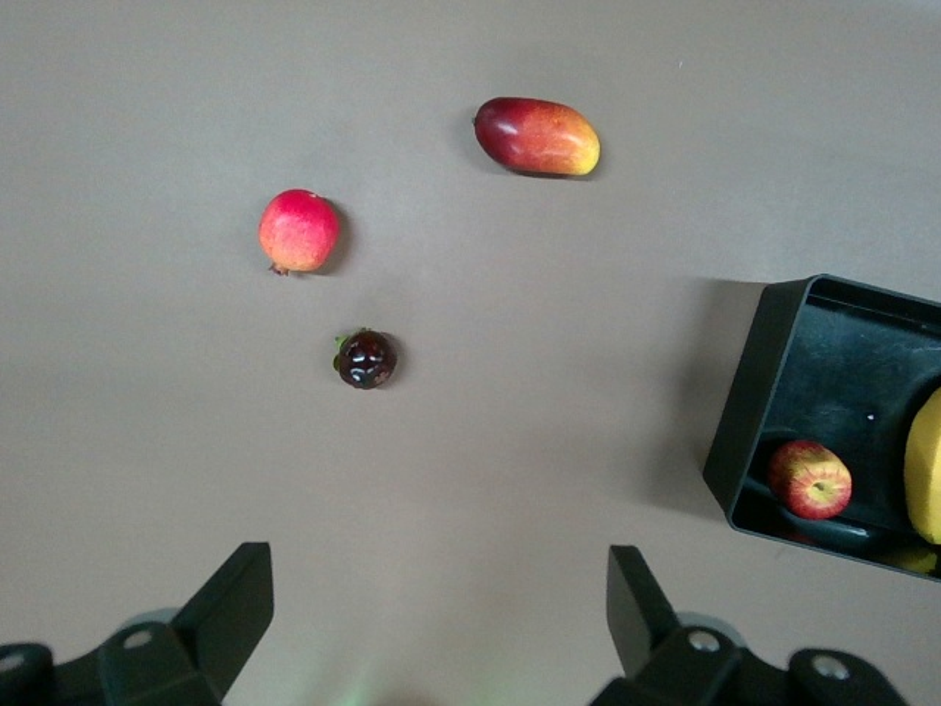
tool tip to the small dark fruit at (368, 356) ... 17 inches.
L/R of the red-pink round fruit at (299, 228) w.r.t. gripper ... Left.
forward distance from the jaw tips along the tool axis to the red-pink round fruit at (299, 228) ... 15 inches.
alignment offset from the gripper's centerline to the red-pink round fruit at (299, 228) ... 6 inches to the left, 6 inches up.
